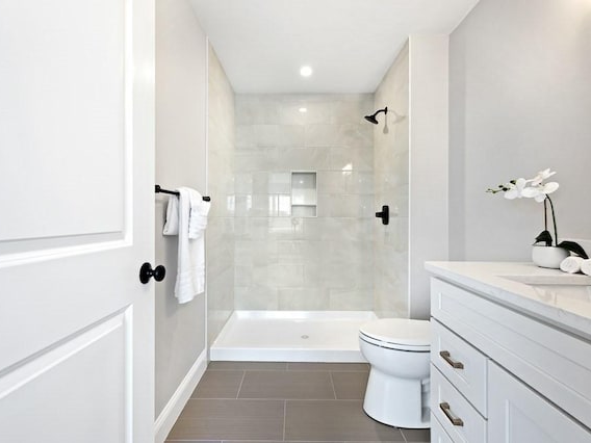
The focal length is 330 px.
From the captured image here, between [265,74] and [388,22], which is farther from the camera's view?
[265,74]

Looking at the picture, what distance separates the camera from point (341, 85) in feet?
10.9

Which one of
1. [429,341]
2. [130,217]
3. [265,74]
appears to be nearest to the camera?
[130,217]

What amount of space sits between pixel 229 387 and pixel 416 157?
2070 mm

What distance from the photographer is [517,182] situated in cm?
147

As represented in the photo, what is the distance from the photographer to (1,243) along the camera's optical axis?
50 cm

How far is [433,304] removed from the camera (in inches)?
55.9

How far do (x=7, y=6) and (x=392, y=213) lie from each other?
2.69m

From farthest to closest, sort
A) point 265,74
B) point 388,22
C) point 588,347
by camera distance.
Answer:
point 265,74, point 388,22, point 588,347

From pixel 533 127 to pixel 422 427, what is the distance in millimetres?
1642

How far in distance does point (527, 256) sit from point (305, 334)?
2049mm

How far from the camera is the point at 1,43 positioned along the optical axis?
19.6 inches

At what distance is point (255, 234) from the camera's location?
361 cm

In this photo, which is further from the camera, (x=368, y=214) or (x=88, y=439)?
(x=368, y=214)

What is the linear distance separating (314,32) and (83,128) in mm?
2111

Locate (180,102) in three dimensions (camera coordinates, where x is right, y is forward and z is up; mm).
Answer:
(-663, 1912, 686)

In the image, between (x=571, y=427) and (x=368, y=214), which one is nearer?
(x=571, y=427)

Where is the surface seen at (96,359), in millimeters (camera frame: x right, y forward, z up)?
(-446, 740, -308)

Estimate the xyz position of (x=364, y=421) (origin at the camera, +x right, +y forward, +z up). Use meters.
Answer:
(0.39, 1.87, -1.12)

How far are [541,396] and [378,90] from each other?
313 centimetres

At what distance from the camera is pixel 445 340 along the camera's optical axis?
128 cm

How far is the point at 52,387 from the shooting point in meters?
0.61

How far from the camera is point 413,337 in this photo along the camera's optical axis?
73.8 inches
